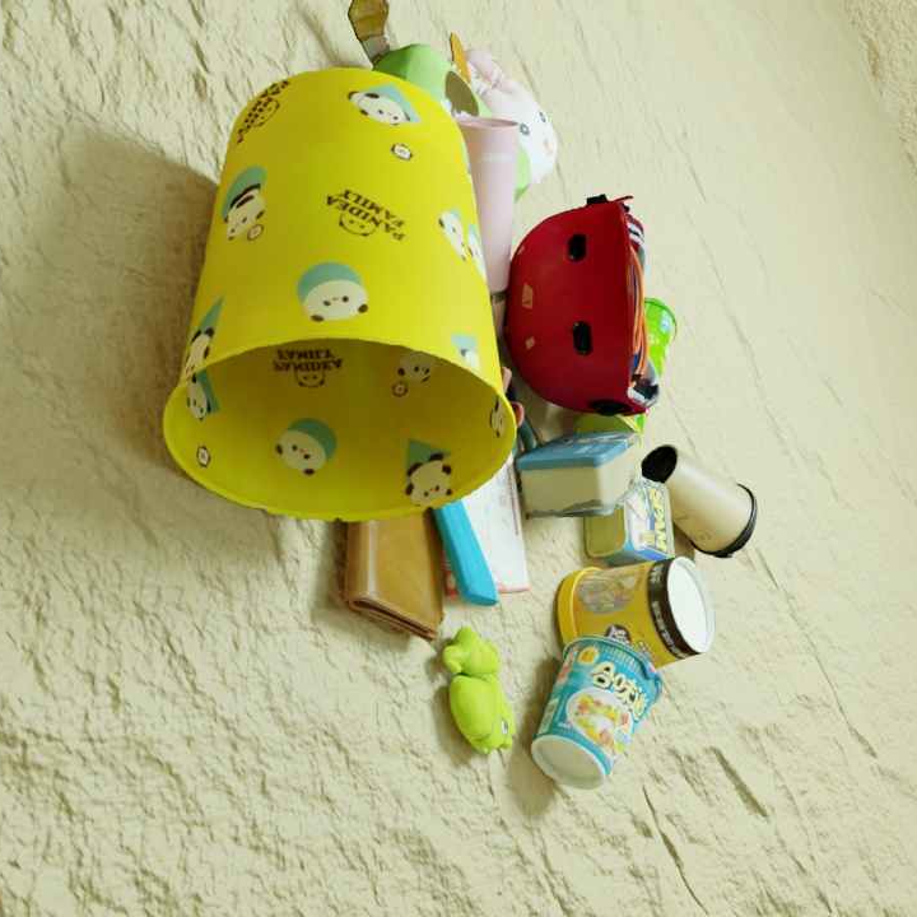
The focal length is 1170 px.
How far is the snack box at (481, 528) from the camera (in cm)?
102.0
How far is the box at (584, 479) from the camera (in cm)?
109.5
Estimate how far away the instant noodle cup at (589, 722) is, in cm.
104.1
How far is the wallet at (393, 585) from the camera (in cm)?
93.5
